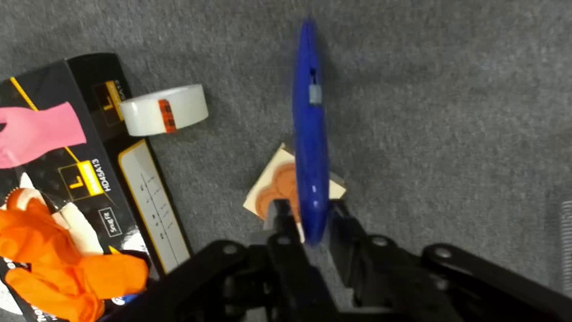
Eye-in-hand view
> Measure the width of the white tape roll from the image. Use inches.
Approximately 1.0 inches
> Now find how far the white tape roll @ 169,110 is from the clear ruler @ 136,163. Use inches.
Approximately 2.2 inches
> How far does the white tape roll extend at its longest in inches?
Approximately 2.1 inches
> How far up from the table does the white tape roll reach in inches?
Approximately 1.8 inches
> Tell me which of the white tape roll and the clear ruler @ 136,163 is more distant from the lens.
The clear ruler
